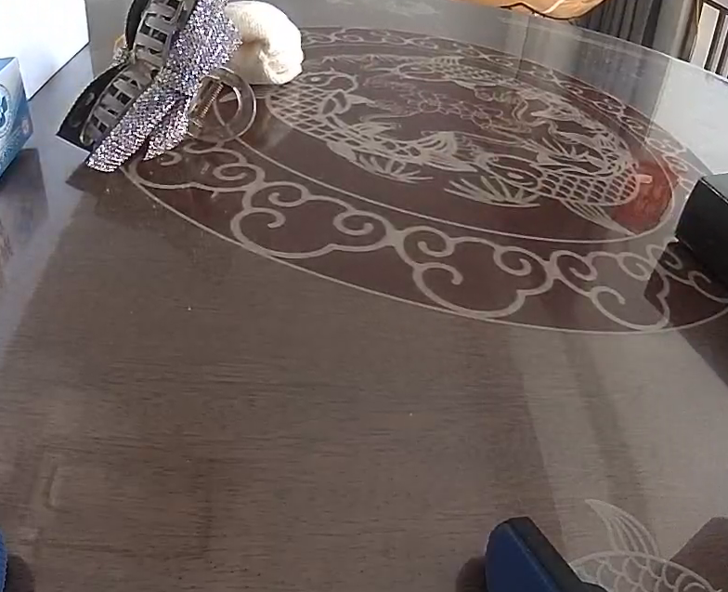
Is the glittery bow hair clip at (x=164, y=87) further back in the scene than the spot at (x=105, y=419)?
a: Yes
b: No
a
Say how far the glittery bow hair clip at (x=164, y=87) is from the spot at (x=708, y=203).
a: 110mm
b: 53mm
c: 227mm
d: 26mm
c
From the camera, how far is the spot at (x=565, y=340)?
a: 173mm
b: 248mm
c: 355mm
a
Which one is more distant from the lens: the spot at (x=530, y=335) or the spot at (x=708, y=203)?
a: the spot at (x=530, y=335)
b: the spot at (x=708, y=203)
b
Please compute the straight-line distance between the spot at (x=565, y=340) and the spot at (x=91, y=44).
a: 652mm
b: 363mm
b
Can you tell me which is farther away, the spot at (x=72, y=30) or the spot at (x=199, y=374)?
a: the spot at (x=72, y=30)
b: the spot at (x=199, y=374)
a
